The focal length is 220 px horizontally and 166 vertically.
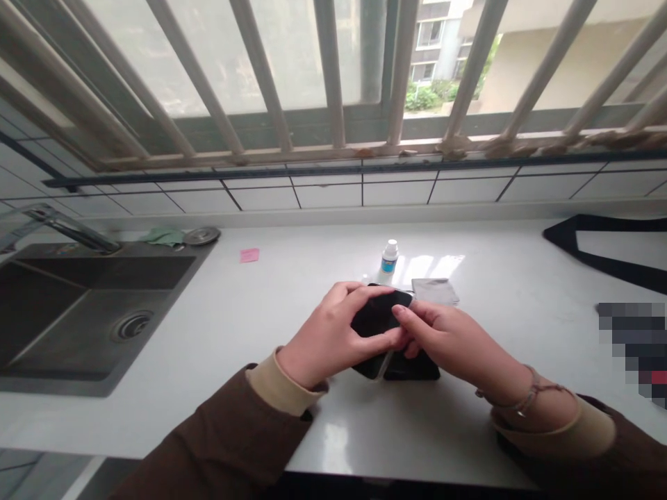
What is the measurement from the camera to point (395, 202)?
0.51 metres

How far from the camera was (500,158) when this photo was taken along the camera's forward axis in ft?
1.31

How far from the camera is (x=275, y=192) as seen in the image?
1.677 ft

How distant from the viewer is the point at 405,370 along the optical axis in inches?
11.22

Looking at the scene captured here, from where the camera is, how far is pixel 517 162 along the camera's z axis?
0.41 metres

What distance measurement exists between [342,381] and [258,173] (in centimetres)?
50.4

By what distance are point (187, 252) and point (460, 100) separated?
0.67m

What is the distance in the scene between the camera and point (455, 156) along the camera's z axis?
1.320ft

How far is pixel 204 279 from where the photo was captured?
2.107ft

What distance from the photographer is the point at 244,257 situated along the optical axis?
0.51 metres

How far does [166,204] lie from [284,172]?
328mm

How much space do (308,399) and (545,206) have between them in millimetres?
650

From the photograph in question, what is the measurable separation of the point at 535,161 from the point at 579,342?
414 millimetres

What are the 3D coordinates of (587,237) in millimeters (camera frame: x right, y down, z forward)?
(489, -32, 414)

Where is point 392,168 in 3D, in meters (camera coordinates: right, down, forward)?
(0.116, -0.212, 0.432)

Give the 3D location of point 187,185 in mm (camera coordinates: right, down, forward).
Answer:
(-325, -192, 507)

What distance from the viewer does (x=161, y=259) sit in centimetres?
58.3
